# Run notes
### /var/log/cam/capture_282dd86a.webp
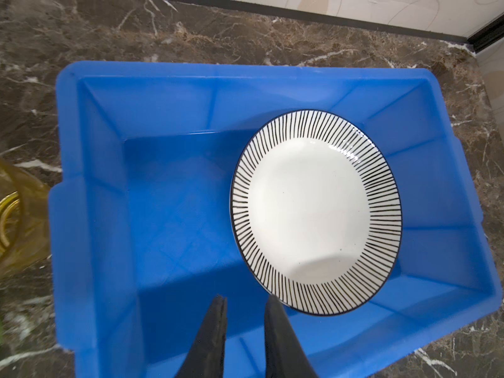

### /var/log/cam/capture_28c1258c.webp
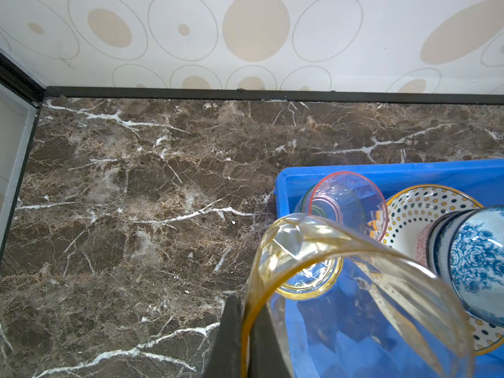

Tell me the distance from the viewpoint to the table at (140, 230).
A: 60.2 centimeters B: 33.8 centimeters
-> B
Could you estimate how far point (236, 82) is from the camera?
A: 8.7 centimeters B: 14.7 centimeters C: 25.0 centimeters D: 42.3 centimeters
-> D
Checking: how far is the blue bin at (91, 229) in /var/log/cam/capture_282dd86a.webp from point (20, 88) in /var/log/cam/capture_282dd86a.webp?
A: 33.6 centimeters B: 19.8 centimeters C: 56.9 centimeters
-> B
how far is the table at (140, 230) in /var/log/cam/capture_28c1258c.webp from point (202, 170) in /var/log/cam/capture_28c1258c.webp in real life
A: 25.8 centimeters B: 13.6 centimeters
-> B
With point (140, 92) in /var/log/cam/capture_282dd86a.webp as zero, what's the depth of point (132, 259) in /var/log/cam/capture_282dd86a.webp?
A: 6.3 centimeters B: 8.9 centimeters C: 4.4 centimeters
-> C
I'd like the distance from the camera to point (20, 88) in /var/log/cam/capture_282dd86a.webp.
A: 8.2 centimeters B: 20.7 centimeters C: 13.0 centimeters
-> B
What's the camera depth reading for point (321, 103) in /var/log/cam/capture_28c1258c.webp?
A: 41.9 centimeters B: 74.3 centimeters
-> A
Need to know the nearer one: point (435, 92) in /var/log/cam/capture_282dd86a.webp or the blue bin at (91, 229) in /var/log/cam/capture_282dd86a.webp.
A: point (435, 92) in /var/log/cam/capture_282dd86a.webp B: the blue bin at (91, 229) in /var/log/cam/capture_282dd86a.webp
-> B
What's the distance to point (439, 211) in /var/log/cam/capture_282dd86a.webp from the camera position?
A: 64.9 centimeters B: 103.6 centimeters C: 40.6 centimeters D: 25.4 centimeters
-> D
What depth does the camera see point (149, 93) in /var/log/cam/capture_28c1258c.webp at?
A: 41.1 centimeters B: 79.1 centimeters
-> A
